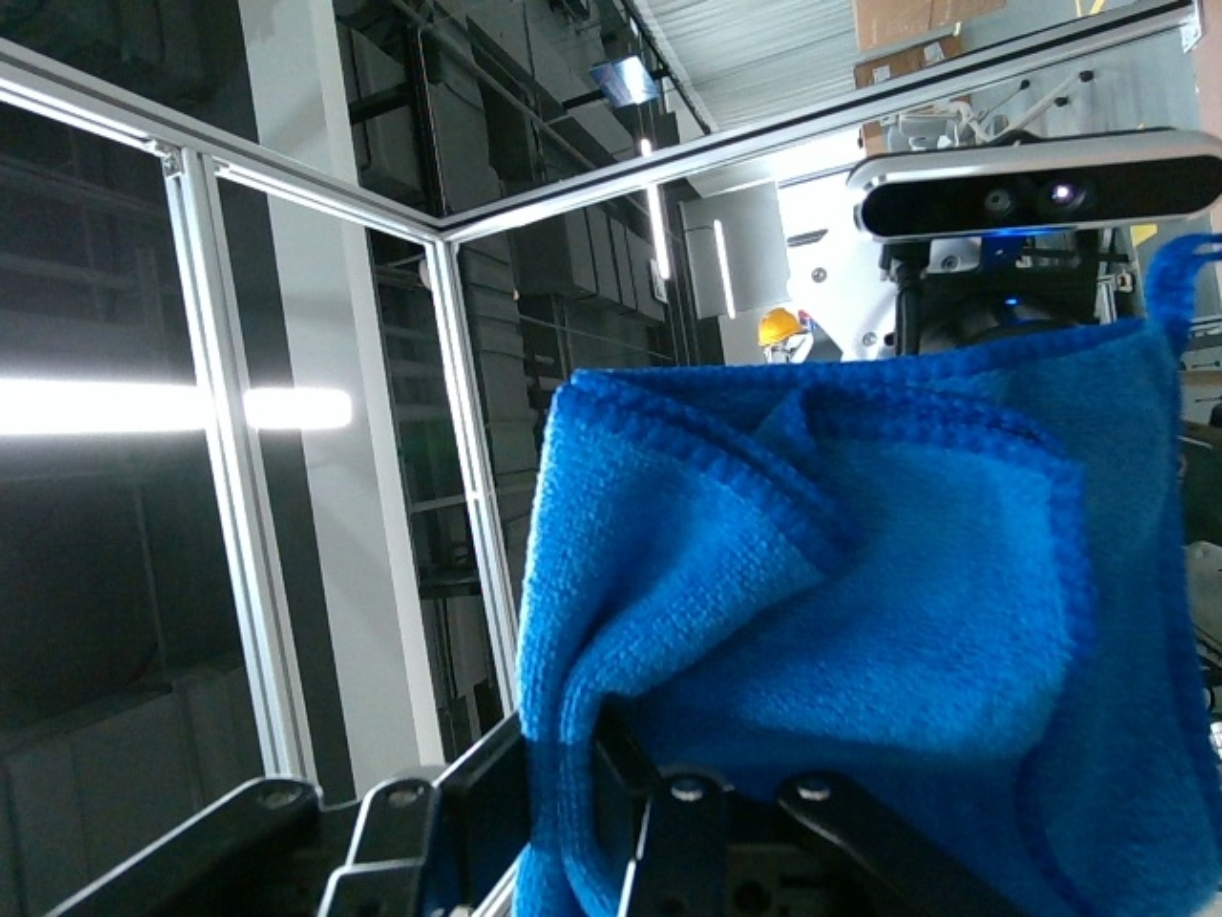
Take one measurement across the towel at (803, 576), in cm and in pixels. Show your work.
Real size: about 11.3 cm
Edge pixels: (527, 576), (1182, 576)
Size in pixels = 1182 - 527 = 655 px
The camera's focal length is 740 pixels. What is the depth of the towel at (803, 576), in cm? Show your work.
Distance from the camera = focal length * real size / size in pixels = 740 * 11.3 / 655 = 12.8 cm
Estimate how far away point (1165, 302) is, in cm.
14.1
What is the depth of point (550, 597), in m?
0.121
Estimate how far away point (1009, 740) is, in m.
0.115
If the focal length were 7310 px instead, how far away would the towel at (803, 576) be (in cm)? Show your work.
Distance from the camera = focal length * real size / size in pixels = 7310 * 11.3 / 655 = 126.1 cm
